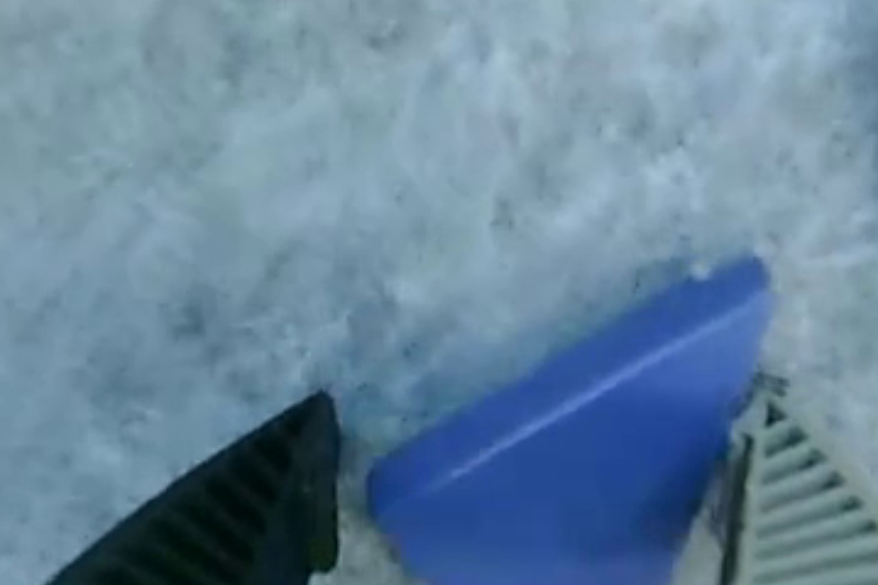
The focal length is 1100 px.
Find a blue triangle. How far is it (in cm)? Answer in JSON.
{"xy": [544, 507], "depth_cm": 12.4}
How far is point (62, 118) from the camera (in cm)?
10.8
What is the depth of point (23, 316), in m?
0.119
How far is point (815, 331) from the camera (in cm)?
11.9
